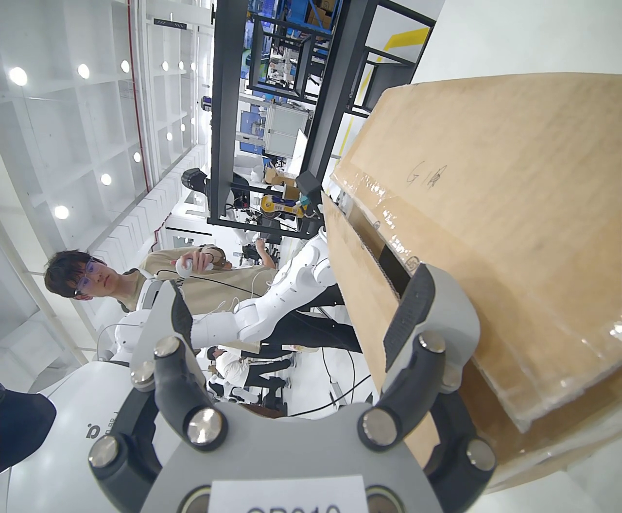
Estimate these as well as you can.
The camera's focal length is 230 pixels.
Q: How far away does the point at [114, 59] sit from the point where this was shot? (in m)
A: 3.629 meters
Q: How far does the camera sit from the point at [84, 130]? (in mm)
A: 3469 millimeters
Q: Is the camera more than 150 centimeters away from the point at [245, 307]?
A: No
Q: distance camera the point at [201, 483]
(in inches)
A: 1.9 inches
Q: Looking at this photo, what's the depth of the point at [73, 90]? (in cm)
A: 310.8 centimeters
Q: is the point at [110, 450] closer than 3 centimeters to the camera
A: No
